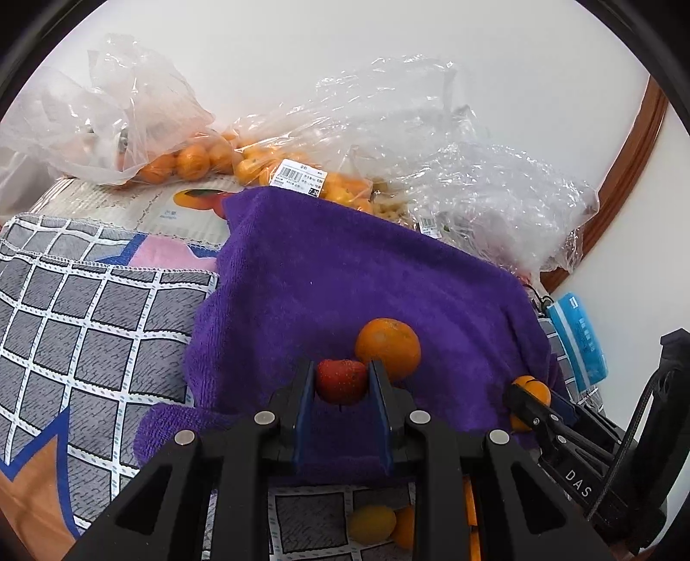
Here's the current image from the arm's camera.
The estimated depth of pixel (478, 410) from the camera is 178 mm.
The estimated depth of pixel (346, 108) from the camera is 229 mm.
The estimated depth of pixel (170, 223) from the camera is 184 mm.
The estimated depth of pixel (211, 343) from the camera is 107 mm.
